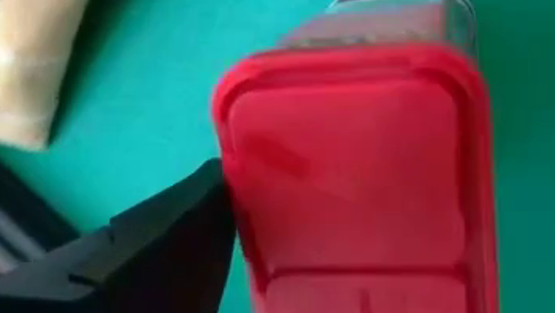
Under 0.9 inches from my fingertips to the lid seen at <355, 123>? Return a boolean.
False
